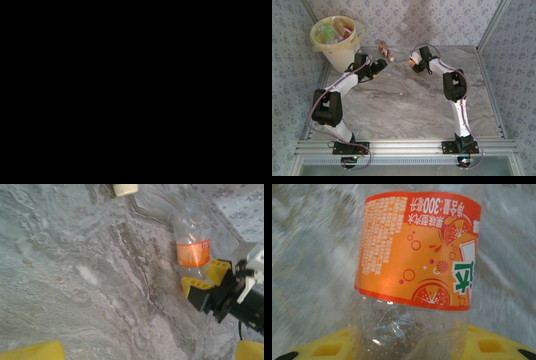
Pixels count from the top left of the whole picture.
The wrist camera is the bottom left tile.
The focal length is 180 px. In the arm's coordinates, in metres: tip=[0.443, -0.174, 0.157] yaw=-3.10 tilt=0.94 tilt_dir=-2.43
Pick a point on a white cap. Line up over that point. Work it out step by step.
White cap: pixel (125, 185)
Spot straight below the gripper: (55, 324)
Gap right in the image ≈ 0.065 m
Gap up in the image ≈ 0.172 m
Image right, in the arm's axes = (cos(yaw), sin(yaw)) = (cos(-3.10), sin(-3.10)) = (-0.999, -0.042)
Image up, in the arm's axes = (-sin(yaw), cos(yaw)) = (0.042, -0.999)
Move = gap right · image right + gap up · image up = 0.065 · (-0.999, -0.042) + 0.172 · (0.042, -0.999) = (-0.058, -0.175) m
Target = tip + move = (0.443, -0.174) + (-0.058, -0.175) = (0.385, -0.349) m
Distance to move = √((-0.058)² + (-0.175)²) = 0.184 m
Lined up before the move (within 0.02 m)? 0.184 ≥ 0.02, so no
